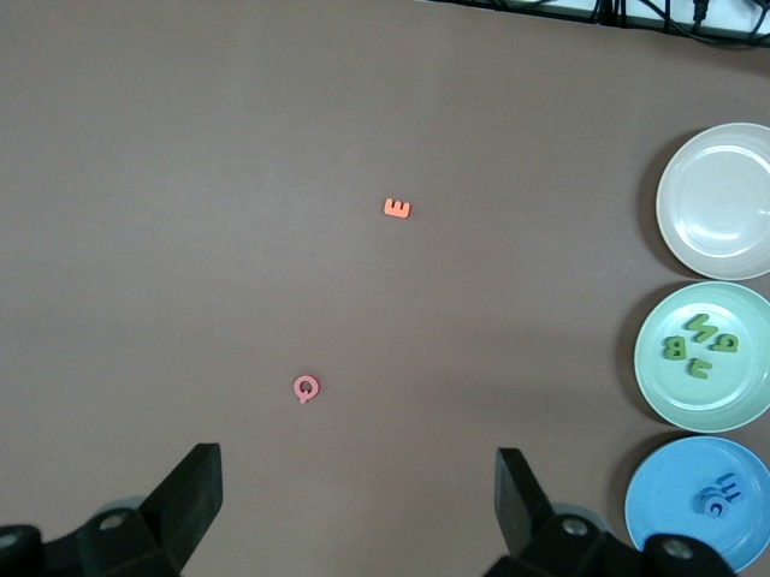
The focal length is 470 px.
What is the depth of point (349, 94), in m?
0.615
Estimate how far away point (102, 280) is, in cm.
63.8
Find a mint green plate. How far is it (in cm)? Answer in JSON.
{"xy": [702, 355], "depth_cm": 61.6}
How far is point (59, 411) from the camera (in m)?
0.651
